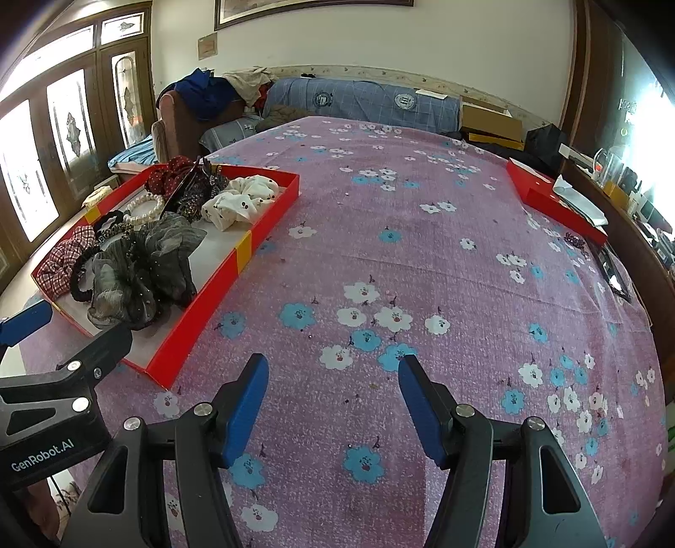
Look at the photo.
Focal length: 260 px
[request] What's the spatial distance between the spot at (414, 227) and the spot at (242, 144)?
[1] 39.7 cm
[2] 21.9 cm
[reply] 1
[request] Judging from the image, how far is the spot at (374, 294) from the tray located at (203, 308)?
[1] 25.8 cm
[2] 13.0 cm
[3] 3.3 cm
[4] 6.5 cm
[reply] 2
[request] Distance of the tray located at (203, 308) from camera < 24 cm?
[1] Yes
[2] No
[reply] 1
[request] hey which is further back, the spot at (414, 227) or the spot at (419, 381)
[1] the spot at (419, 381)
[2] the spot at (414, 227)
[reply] 2
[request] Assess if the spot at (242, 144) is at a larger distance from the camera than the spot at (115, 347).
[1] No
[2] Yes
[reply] 2
